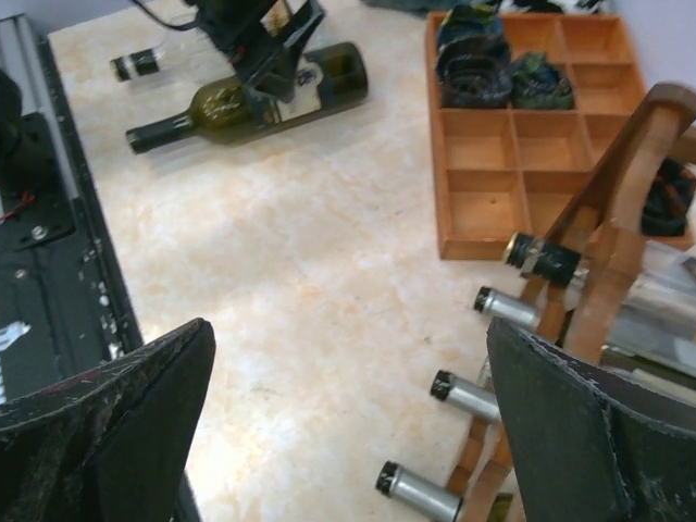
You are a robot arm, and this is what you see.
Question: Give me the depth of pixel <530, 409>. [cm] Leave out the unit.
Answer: 11.2

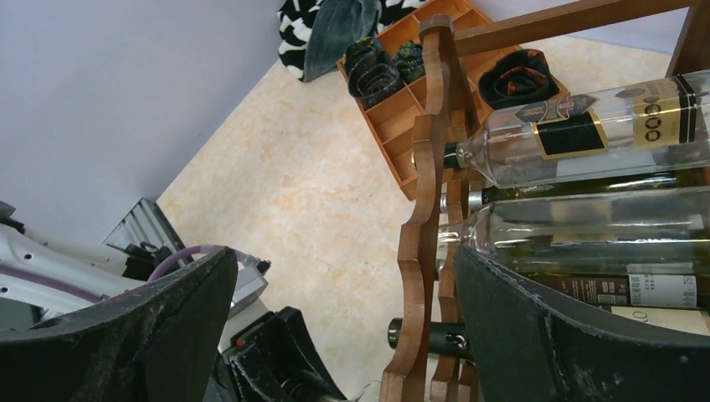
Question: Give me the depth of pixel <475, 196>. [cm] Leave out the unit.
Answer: 37.0

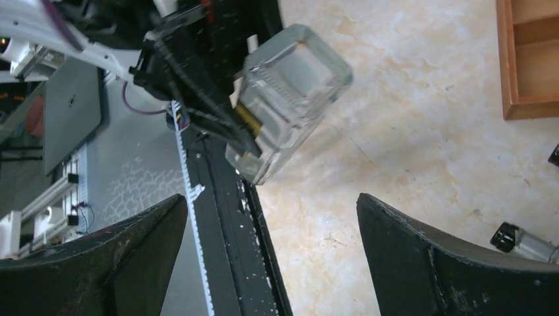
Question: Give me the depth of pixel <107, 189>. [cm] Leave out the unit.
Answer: 69.0

